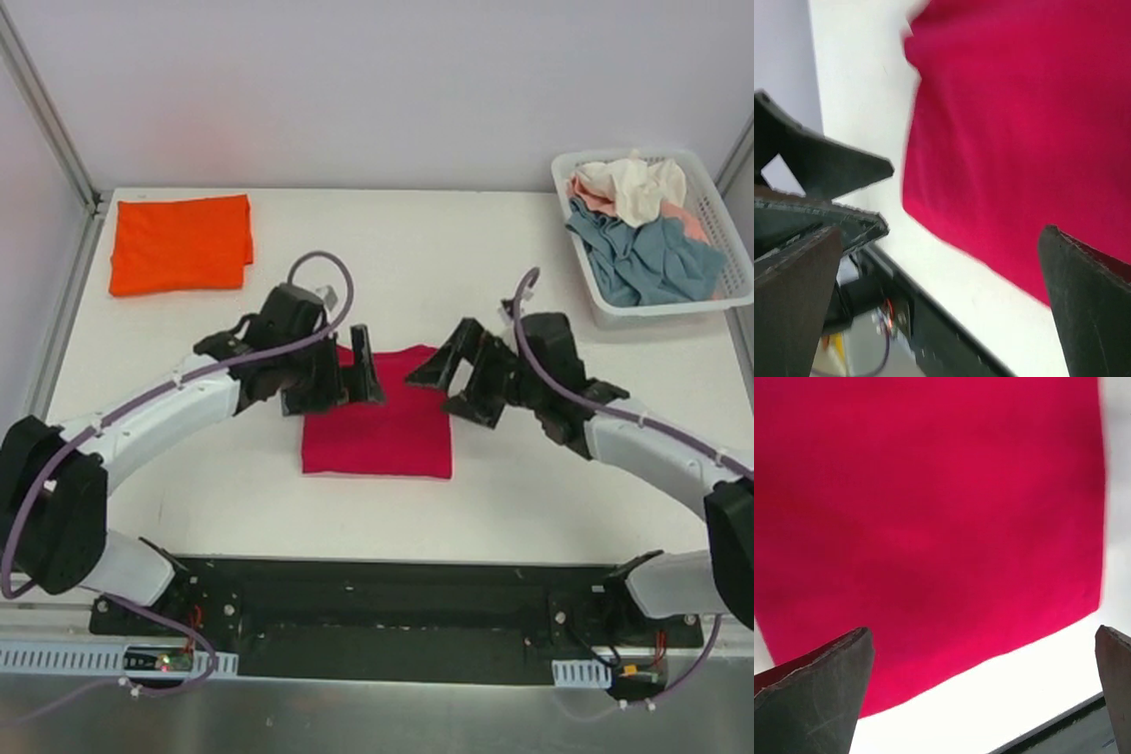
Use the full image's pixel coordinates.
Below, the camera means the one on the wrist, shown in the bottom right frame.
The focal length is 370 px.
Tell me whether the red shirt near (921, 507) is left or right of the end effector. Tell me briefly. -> Left, that's it.
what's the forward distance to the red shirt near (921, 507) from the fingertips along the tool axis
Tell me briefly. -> 85 mm in the pointing direction.
